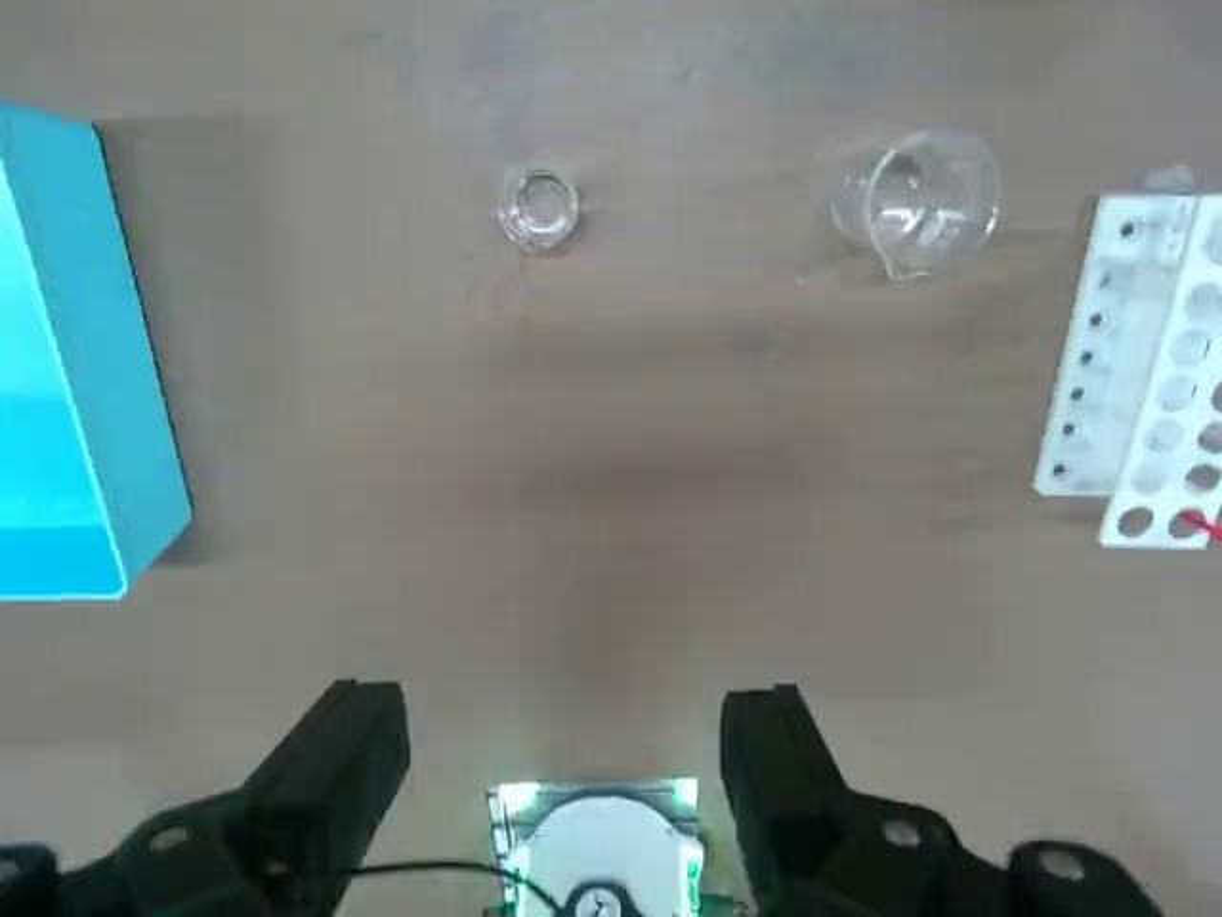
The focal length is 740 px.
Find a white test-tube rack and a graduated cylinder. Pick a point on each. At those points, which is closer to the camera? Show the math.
White test-tube rack: at (1146, 381), depth ~ 45.2 cm
Graduated cylinder: at (919, 197), depth ~ 50.4 cm
Comparison: 45.2 < 50.4
Closer: white test-tube rack
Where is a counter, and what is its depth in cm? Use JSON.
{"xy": [613, 480], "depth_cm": 58.4}
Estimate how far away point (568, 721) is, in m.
0.67
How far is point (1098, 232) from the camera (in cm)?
50.4
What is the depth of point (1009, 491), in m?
0.58
